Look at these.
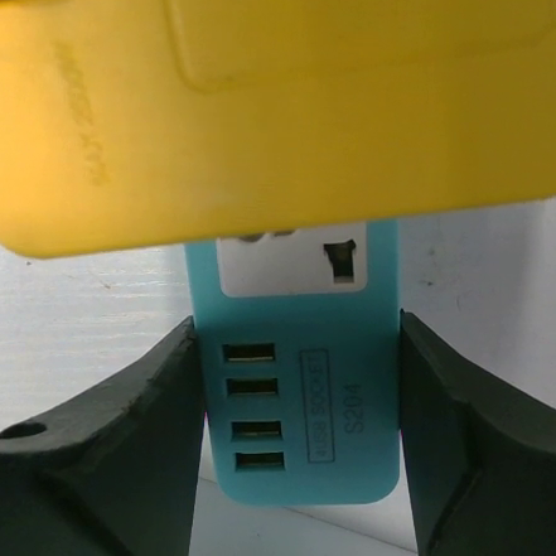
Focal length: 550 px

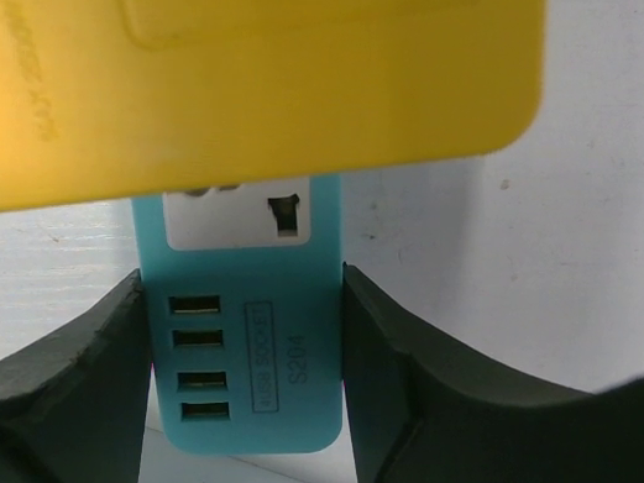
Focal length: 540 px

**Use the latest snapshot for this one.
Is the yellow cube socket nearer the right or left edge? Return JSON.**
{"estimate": "left"}

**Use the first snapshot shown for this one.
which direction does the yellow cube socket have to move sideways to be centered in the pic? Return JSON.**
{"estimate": "right"}

